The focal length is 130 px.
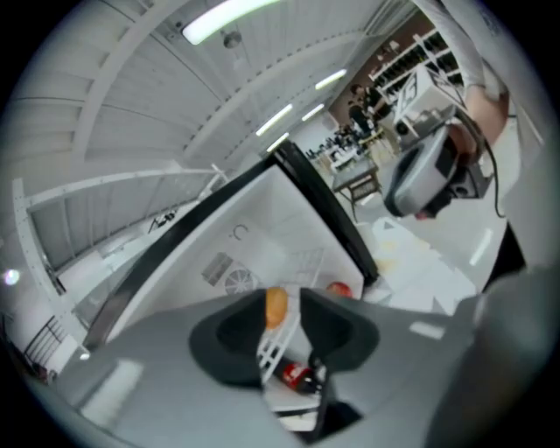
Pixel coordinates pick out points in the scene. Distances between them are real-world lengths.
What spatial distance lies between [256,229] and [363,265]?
34.1 centimetres

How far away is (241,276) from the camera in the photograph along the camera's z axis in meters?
0.345

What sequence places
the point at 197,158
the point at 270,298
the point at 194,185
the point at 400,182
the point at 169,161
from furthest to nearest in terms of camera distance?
the point at 197,158 > the point at 169,161 > the point at 194,185 > the point at 270,298 > the point at 400,182

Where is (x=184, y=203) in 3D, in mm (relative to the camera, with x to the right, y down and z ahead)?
(-1263, -268, 1482)

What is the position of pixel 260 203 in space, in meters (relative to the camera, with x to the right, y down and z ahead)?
(-0.053, -0.052, 0.331)

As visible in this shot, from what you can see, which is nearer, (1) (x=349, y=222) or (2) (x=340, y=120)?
(1) (x=349, y=222)

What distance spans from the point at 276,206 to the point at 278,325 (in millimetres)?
268

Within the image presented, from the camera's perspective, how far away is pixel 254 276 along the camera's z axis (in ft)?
1.205

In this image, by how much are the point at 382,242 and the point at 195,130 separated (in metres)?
2.900

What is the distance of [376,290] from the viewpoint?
13.25 inches

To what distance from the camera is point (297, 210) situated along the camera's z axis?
29.2cm

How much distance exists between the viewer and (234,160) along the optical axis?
155.27 inches

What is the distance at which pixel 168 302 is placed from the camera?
0.706 ft

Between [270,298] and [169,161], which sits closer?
[270,298]

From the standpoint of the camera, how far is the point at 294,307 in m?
0.256

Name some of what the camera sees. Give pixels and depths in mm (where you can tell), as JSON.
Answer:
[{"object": "apple", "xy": [339, 290], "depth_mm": 316}, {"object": "red can", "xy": [297, 374]}]

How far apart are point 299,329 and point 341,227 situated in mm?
370

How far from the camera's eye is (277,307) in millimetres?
240
